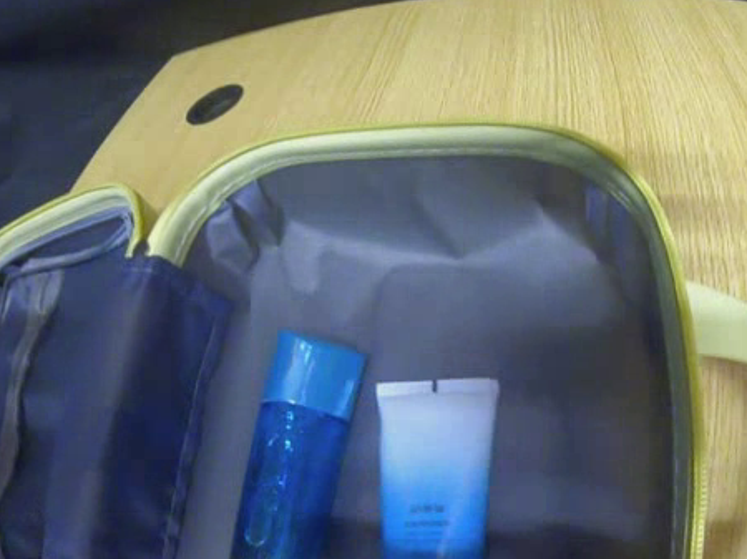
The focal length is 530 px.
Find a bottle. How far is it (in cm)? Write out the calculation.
Location: (291, 465)
Edge pixels: (248, 462), (336, 483)
Size in the image = sqrt((336 - 248)^2 + (483 - 462)^2) = 90 px
Actual size: about 3.7 cm
Depth = focal length * actual size / size in the image = 530 * 3.7 / 90 = 21.8 cm
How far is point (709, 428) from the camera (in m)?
0.192
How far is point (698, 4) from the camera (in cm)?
28.3
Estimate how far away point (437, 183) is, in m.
0.212
